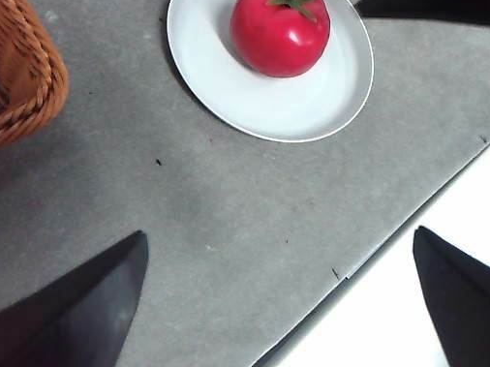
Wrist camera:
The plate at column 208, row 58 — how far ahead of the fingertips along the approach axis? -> 26.0 cm
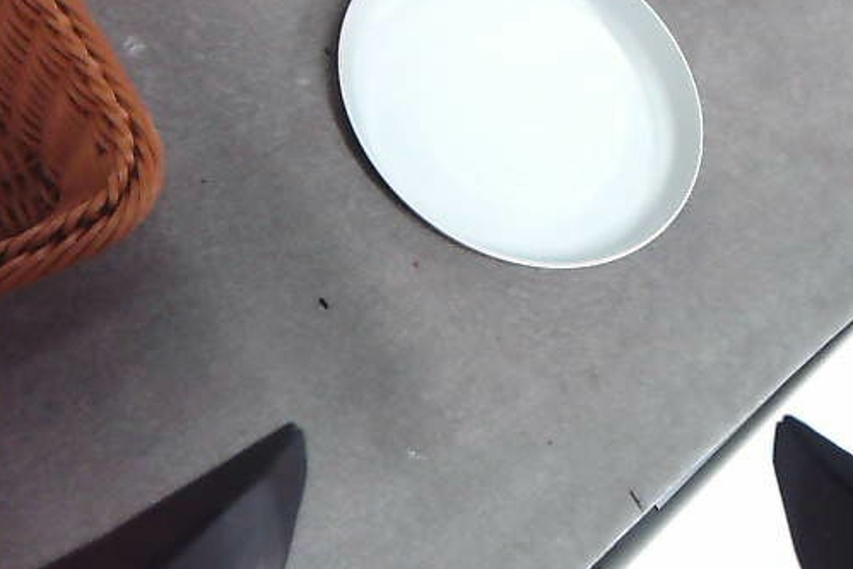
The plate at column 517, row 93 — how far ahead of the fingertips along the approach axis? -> 29.1 cm
